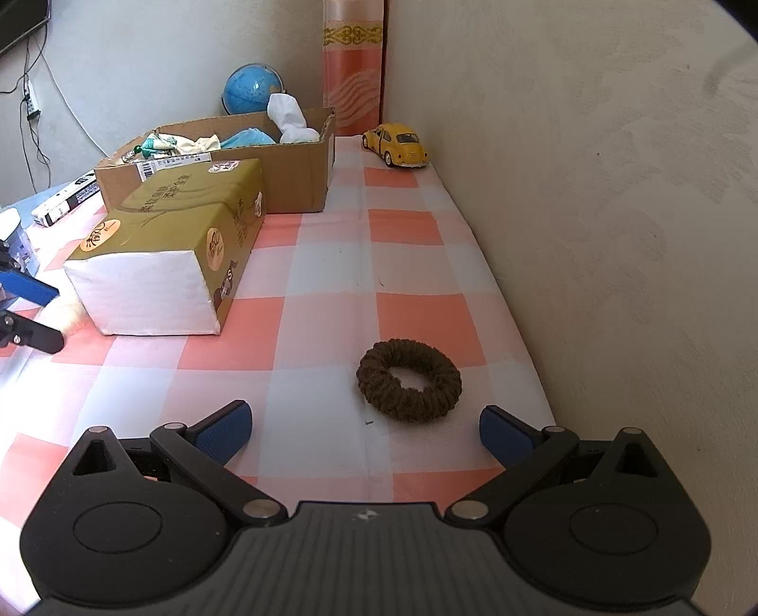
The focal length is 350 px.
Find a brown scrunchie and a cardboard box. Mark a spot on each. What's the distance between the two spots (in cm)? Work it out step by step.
Brown scrunchie: at (383, 390), depth ≈ 15.0 cm
Cardboard box: at (161, 268), depth ≈ 15.3 cm
Offset in the image plane ≈ 12.2 cm
Depth offset = 15.3 - 15.0 = 0.3 cm
Total distance = sqrt(offset in the image plane^2 + depth offset^2) = sqrt(12.2^2 + 0.3^2) = 12.2 cm
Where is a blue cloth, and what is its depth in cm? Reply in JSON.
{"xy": [246, 138], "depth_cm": 28.8}
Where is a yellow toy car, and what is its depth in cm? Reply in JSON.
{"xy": [393, 142], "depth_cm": 36.5}
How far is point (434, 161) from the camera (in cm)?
38.5
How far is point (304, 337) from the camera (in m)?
0.189
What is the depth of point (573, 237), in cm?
15.2
